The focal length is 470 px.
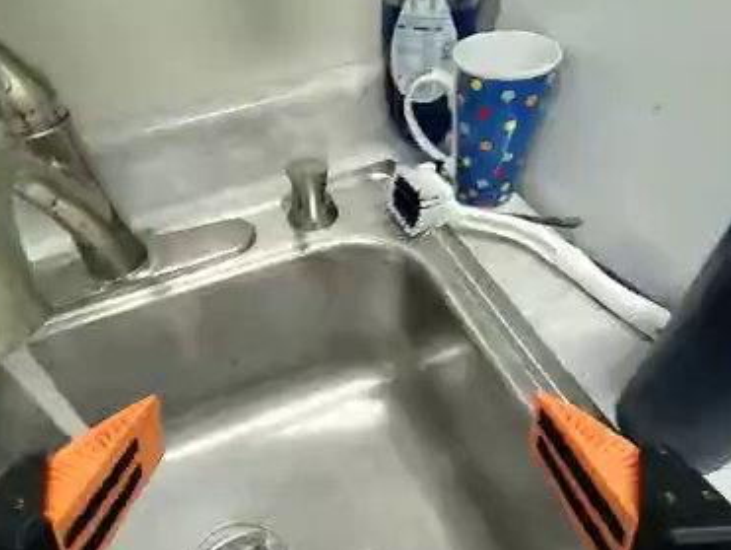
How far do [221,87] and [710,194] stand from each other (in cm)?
43.3

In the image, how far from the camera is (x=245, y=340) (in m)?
0.497

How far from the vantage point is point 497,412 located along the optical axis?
15.15 inches

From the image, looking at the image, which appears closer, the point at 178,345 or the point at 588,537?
the point at 588,537

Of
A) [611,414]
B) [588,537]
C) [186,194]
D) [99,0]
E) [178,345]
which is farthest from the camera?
[186,194]

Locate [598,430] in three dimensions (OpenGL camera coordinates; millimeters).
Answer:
(72, -49, -148)

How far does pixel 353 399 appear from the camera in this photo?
564 millimetres

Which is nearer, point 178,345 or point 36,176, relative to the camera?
point 36,176

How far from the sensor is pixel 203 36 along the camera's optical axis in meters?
0.445

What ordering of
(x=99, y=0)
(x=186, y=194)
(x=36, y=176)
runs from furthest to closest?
(x=186, y=194)
(x=99, y=0)
(x=36, y=176)

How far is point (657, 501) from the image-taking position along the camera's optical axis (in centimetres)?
11.6

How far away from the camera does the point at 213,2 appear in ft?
1.410

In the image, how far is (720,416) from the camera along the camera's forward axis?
256 mm

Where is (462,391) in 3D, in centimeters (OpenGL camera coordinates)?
(8.9, -10.8, -43.6)

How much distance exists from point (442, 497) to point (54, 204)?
44.2 centimetres

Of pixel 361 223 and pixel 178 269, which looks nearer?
pixel 178 269

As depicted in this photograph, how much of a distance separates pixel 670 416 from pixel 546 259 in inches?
7.54

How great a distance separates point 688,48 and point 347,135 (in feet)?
1.064

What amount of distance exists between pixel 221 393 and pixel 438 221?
0.307m

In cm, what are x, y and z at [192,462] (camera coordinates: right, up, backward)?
(-19.9, -21.5, -52.0)

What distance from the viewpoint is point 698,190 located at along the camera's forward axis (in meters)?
0.338

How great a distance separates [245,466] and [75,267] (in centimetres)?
28.1

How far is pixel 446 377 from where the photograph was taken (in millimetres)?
459
